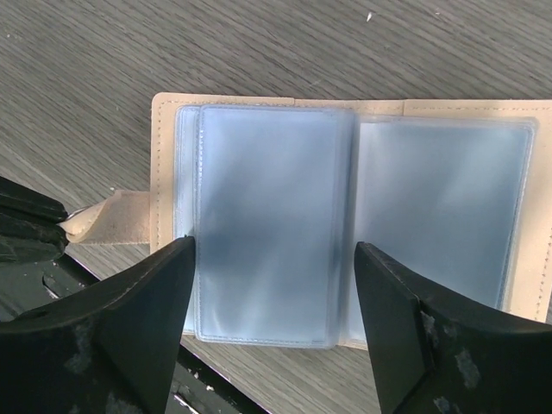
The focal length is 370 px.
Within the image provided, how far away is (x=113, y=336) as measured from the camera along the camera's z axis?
0.08 m

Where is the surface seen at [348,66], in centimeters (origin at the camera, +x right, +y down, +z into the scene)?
(2.9, -5.6, 14.9)

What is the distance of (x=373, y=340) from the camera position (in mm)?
118

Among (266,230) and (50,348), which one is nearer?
(50,348)

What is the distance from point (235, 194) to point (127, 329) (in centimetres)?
7.2

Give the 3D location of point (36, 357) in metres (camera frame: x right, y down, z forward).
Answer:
(-0.035, 0.022, 0.054)

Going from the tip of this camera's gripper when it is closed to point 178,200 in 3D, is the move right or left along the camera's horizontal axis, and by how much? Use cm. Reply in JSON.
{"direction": "left", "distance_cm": 3.9}

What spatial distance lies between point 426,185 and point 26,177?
0.652ft

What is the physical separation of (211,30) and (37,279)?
16.2 centimetres

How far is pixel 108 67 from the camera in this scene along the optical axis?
6.96 inches

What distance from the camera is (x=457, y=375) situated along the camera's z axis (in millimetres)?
63

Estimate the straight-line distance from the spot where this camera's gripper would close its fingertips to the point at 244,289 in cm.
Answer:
2.0

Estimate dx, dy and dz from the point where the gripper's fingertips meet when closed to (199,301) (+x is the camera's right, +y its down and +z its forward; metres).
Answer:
(-0.030, 0.022, 0.005)

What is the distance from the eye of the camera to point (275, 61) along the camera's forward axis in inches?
6.14

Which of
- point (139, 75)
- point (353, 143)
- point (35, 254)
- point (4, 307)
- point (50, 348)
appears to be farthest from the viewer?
point (4, 307)

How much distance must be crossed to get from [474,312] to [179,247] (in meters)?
0.10

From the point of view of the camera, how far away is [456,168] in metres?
0.14

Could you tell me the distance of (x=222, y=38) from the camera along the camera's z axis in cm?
16.1

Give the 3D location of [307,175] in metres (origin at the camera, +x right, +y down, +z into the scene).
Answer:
(0.012, -0.012, 0.142)

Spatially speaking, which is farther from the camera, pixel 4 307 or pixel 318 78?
pixel 4 307

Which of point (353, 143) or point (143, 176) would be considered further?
point (143, 176)

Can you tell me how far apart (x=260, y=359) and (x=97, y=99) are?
0.15 meters

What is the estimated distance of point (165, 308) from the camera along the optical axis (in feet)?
0.37

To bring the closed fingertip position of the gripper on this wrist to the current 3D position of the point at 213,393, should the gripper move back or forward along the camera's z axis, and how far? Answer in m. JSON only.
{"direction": "forward", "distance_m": 0.037}

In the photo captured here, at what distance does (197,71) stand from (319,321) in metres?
0.12

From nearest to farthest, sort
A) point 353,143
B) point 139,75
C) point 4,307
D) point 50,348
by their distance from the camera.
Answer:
point 50,348 → point 353,143 → point 139,75 → point 4,307

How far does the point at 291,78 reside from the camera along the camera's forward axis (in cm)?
15.5
